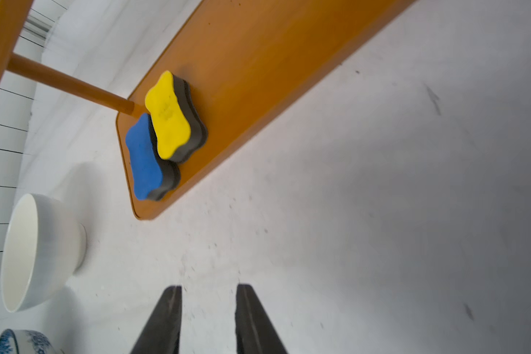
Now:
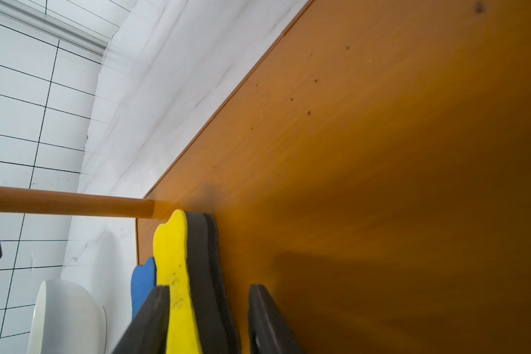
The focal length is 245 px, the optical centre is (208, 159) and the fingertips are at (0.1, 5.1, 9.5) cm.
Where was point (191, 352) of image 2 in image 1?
[182, 128]
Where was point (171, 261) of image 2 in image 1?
[162, 98]
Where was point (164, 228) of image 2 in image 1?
[154, 88]
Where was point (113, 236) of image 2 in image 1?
[85, 165]
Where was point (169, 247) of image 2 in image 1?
[160, 93]
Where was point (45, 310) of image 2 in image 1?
[36, 209]
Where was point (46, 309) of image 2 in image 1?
[36, 209]
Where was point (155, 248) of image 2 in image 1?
[147, 103]
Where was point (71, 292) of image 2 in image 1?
[55, 204]
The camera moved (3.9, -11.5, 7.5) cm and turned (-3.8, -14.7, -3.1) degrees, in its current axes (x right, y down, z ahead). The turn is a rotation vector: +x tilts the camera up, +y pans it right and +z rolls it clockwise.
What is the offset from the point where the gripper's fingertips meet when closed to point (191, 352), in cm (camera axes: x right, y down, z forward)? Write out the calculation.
Match in image 1: (182, 128)
Lens distortion: small
Without the rotation = (182, 128) rotated by (3.8, 14.7, 3.1) degrees = (247, 111)
Parallax in y = 111 − 352 = -241 px
Pixels from centre = 111 − 159 = -48 px
Depth = (focal length × move down − pixels from centre × move ahead) ÷ parallax = (245 × (-11.5) − (-48) × 7.5) ÷ (-241) = (-2817.5 − (-360)) ÷ (-241) = -2457.5 ÷ (-241) = 10.2 cm
Right of the camera ≈ -0.7 cm
Down from the camera ≈ 7.5 cm
From the fingertips = (right, down, depth) − fingertips = (-0.7, 7.5, 10.2) − (0.1, 5.1, 9.5) = (-0.8, 2.4, 0.7) cm
Between the fingers? no
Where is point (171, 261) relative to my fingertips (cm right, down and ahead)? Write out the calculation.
Match in image 1: (162, 98)
Lens distortion: small
Without the rotation = (162, 98) rotated by (3.8, 14.7, 3.1) degrees = (229, 81)
Parallax in y = 81 − 261 = -180 px
Pixels from centre = 81 − 159 = -78 px
Depth = (focal length × move down − pixels from centre × move ahead) ÷ parallax = (245 × (-11.5) − (-78) × 7.5) ÷ (-180) = (-2817.5 − (-585)) ÷ (-180) = -2232.5 ÷ (-180) = 12.4 cm
Right of the camera ≈ -1.9 cm
Down from the camera ≈ 4.8 cm
From the fingertips = (right, down, depth) − fingertips = (-1.9, 4.8, 12.4) − (0.1, 5.1, 9.5) = (-2.0, -0.3, 2.9) cm
Between the fingers? no
